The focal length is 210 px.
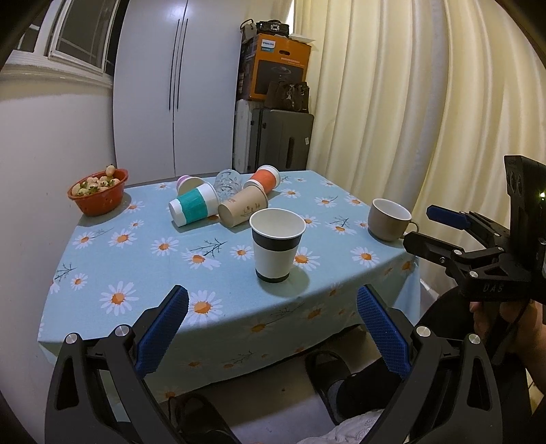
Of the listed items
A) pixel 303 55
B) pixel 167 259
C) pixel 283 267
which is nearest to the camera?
pixel 283 267

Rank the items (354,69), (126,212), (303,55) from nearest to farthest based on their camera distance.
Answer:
(126,212)
(354,69)
(303,55)

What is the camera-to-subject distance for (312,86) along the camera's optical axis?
126.2cm

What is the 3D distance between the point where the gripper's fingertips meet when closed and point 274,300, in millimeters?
163

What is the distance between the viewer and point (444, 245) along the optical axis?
4.85 inches

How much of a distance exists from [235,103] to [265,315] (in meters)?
1.707

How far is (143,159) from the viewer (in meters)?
1.382

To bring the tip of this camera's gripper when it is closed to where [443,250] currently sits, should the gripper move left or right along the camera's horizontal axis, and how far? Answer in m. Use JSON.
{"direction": "right", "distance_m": 0.130}

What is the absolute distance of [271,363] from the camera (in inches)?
15.75

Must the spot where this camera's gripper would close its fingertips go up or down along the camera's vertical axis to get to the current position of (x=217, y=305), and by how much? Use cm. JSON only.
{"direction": "down", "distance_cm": 6.7}

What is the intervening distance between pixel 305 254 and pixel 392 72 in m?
1.058

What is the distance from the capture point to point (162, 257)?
32.0cm

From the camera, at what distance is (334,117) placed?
3.879ft

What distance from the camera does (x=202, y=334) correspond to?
234mm

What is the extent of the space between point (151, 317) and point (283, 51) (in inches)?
66.00

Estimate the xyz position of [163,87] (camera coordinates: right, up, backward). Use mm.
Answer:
(-820, 1048, -1151)

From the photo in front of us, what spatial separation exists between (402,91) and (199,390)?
56.47 inches

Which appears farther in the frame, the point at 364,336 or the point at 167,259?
the point at 364,336

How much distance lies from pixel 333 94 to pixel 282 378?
1.484m

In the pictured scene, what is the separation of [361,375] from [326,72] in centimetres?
154.8

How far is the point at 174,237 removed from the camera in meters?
0.367

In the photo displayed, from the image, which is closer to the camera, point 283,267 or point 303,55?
point 283,267

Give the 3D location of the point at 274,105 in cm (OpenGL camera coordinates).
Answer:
(0.0, 82.0, -124.0)

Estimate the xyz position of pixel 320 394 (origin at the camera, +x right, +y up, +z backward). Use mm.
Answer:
(135, -485, -466)

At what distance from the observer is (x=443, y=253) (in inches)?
4.68

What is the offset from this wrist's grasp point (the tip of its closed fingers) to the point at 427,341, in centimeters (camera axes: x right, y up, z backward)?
(6.0, -0.9, 7.3)

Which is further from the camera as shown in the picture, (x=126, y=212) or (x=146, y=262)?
(x=126, y=212)
